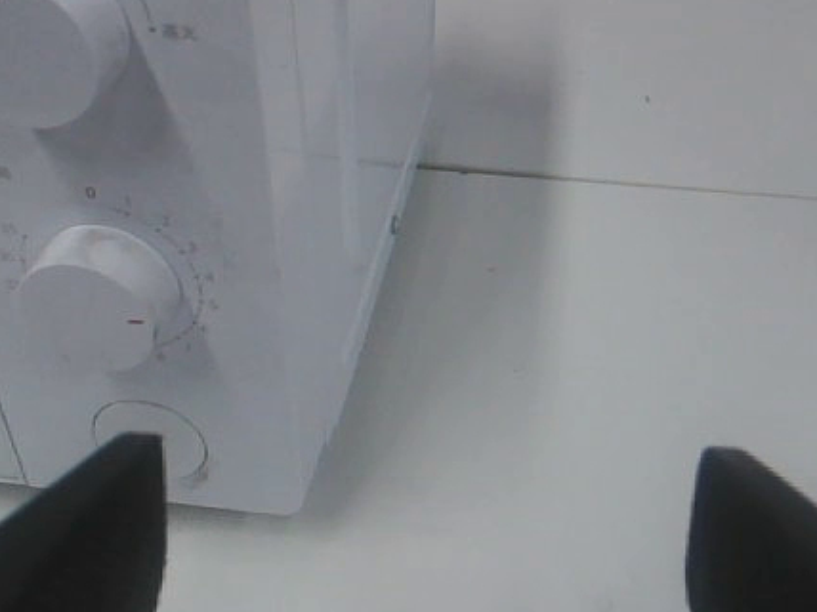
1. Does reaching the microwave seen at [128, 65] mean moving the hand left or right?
left
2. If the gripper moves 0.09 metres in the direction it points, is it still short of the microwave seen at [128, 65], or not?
Yes.
